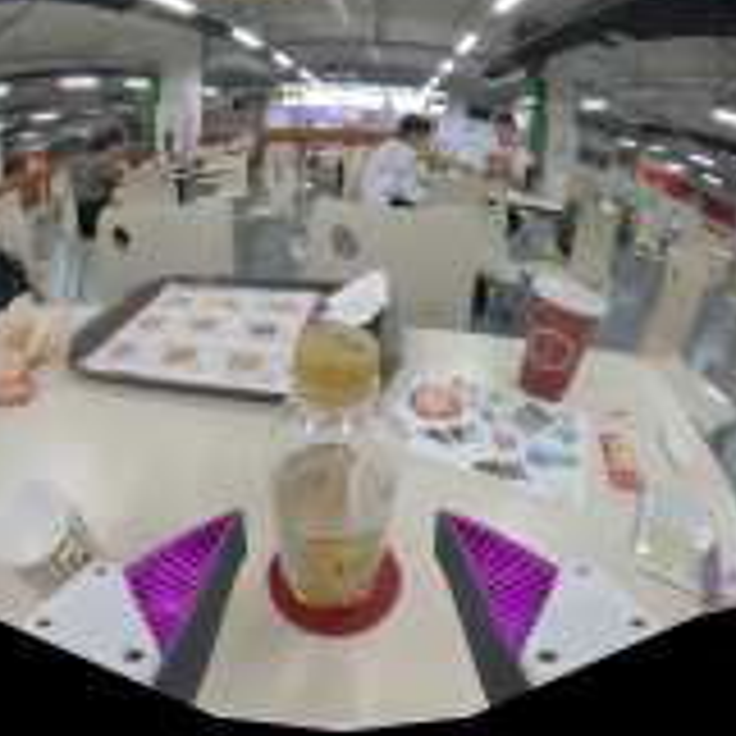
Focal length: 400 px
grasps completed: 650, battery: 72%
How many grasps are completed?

650 grasps have been completed.

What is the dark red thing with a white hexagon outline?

A drink cup.

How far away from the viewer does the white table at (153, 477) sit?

approximately 29.3 cm

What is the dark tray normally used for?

It is normally used for carrying food and drinks to a table.

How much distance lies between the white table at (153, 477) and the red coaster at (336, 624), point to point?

approximately 19.3 cm

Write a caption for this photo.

A gripper reaches toward a bottle on a cluttered table in a busy food court.

